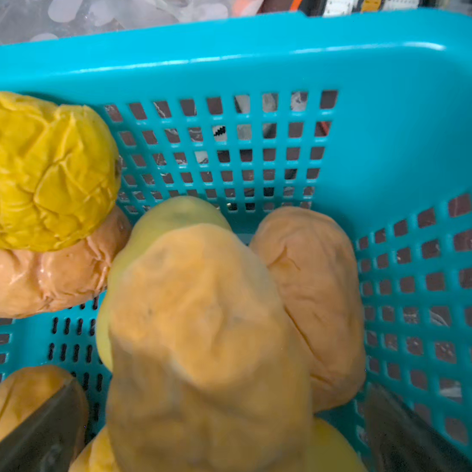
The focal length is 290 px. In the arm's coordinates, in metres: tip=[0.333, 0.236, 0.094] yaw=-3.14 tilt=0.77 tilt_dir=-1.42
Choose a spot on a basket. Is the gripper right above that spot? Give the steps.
Basket: at (408, 136)
Where the gripper would land: (222, 397)
Offset right in the picture ≈ 0.068 m
Offset up in the picture ≈ 0.083 m
Picture right, in the arm's axes = (cos(yaw), sin(yaw)) = (cos(-3.14), sin(-3.14)) = (-1.000, -0.002)
Picture up, in the arm's axes = (-sin(yaw), cos(yaw)) = (0.002, -1.000)
Move = offset right * picture right + offset up * picture up = 0.068 * (-1.000, -0.002) + 0.083 * (0.002, -1.000) = (-0.068, -0.083) m
New position = tip + move = (0.333, 0.236) + (-0.068, -0.083) = (0.265, 0.153) m
Length of the move = sqrt((-0.068)^2 + (-0.083)^2) = 0.107 m
Lined up (within 0.02 m)? 0.107 >= 0.02, so no
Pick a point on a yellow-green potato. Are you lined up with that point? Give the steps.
Yellow-green potato: at (183, 211)
Where the gripper would land: (222, 397)
Offset right in the picture ≈ -0.024 m
Offset up in the picture ≈ 0.072 m
Picture right, in the arm's axes = (cos(yaw), sin(yaw)) = (cos(-3.14), sin(-3.14)) = (-1.000, -0.002)
Picture up, in the arm's axes = (-sin(yaw), cos(yaw)) = (0.002, -1.000)
Move = offset right * picture right + offset up * picture up = -0.024 * (-1.000, -0.002) + 0.072 * (0.002, -1.000) = (0.024, -0.072) m
New position = tip + move = (0.333, 0.236) + (0.024, -0.072) = (0.357, 0.164) m
Length of the move = sqrt(0.024^2 + (-0.072)^2) = 0.076 m
Lined up (within 0.02 m)? 0.076 >= 0.02, so no
